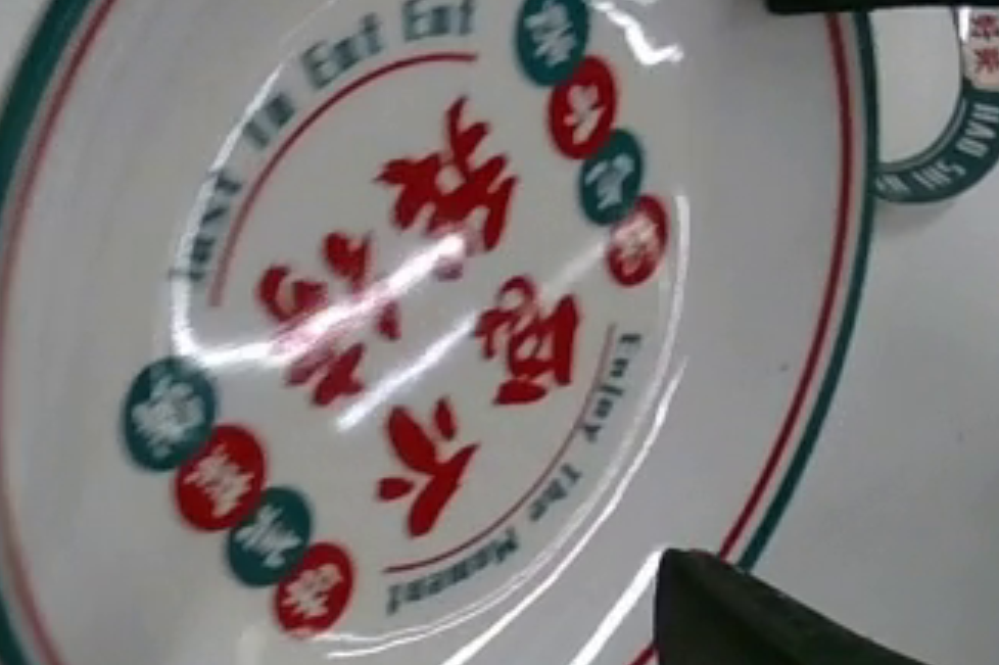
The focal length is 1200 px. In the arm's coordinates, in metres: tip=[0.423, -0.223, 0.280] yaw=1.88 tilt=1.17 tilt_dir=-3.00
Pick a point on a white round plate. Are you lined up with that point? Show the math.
White round plate: at (406, 289)
Spot straight below the gripper: (207, 612)
Offset right in the image ~ 0.030 m
Offset up in the image ~ 0.054 m
Image right, in the arm's axes = (cos(yaw), sin(yaw)) = (cos(1.88), sin(1.88)) = (-0.304, 0.953)
Image up, in the arm's axes = (-sin(yaw), cos(yaw)) = (-0.953, -0.304)
Move = offset right * image right + offset up * image up = 0.030 * (-0.304, 0.953) + 0.054 * (-0.953, -0.304) = (-0.061, 0.012) m
New position = tip + move = (0.423, -0.223) + (-0.061, 0.012) = (0.362, -0.211) m
Distance to move = sqrt((-0.061)**2 + 0.012**2) = 0.062 m
Lined up (within 0.02 m)? 0.062 >= 0.02, so no
